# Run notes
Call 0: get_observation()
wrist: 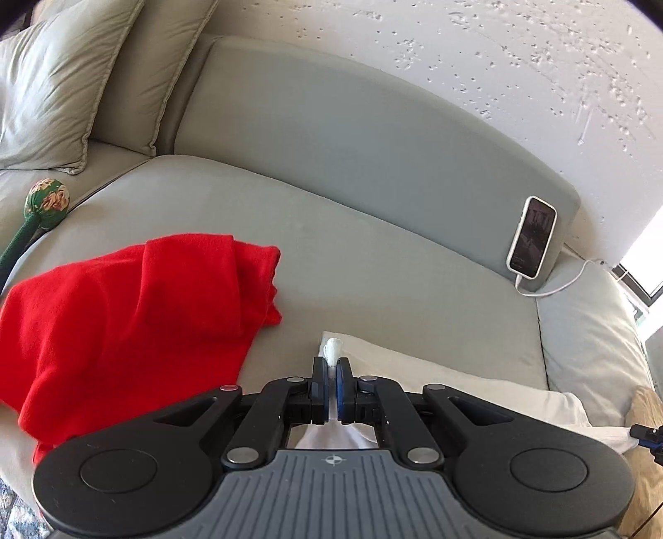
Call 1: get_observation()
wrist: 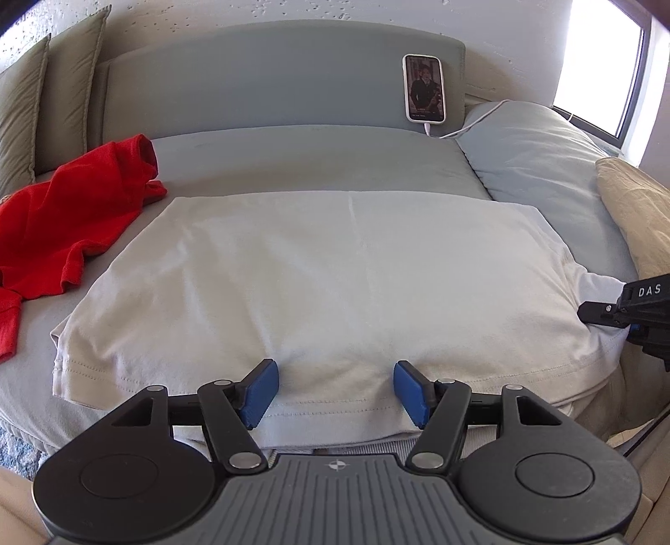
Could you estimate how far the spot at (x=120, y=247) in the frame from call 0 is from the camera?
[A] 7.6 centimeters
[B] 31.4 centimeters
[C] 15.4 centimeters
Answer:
[B] 31.4 centimeters
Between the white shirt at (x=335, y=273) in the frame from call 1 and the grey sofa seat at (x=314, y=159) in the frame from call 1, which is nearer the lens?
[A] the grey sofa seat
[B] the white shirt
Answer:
[B] the white shirt
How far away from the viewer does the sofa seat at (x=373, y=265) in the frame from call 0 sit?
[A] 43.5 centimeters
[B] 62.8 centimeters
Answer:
[A] 43.5 centimeters
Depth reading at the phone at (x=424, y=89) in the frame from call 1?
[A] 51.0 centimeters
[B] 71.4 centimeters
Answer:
[A] 51.0 centimeters
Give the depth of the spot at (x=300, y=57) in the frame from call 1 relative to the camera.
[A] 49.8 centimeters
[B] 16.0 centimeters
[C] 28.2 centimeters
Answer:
[A] 49.8 centimeters
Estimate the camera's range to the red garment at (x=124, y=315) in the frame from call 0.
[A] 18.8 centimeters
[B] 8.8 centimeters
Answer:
[A] 18.8 centimeters
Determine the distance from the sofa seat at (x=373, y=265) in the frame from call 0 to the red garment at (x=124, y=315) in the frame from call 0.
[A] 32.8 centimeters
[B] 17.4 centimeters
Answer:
[A] 32.8 centimeters
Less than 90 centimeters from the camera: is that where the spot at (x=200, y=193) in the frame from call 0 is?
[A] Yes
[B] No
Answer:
[A] Yes
